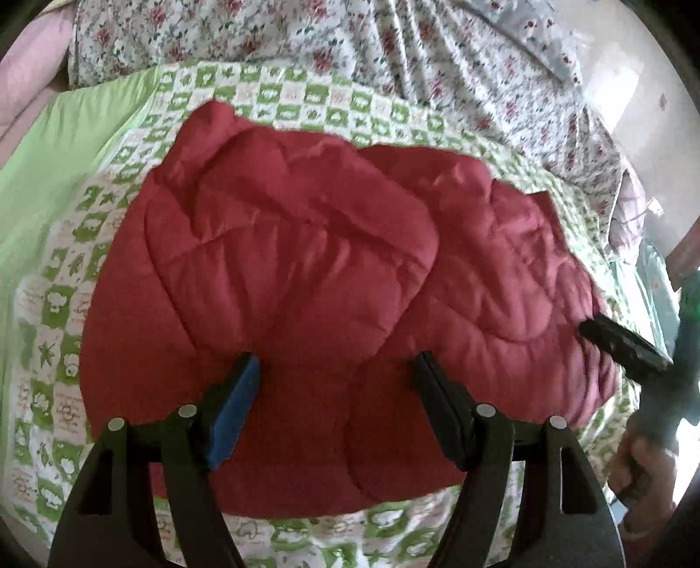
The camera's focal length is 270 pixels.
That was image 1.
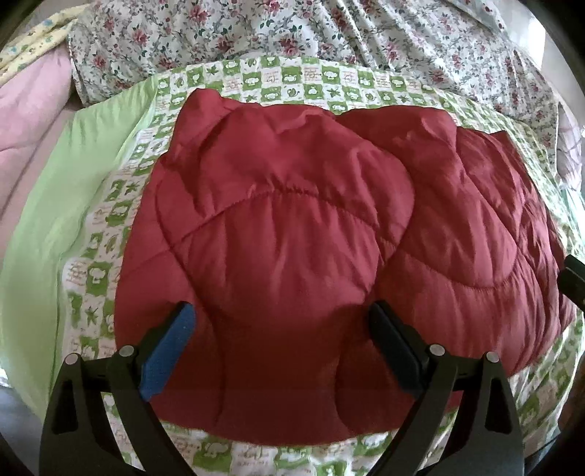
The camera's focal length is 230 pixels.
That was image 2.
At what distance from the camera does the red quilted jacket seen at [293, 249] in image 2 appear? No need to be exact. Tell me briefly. Close to 117 mm.
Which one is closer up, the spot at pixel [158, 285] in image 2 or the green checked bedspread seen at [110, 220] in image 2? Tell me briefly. The spot at pixel [158, 285] in image 2 is the nearer one.
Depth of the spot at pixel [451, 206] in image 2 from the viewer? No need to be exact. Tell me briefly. Roughly 120 mm.
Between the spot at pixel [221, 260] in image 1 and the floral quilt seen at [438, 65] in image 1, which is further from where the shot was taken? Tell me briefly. The floral quilt seen at [438, 65] in image 1, I'd say.
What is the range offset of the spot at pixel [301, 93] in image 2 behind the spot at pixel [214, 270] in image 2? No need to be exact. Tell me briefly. by 247 mm
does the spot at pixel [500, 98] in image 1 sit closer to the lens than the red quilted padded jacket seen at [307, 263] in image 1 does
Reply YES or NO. NO
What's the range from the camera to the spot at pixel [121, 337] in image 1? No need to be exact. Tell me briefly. Roughly 97 mm from the viewpoint.
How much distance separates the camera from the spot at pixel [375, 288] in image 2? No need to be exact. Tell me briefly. Maybe 110 mm.
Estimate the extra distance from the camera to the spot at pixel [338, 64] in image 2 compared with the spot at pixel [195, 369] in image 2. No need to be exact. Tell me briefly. 253 mm, approximately.
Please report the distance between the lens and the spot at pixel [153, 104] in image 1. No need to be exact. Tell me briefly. Somewhere near 310 mm.
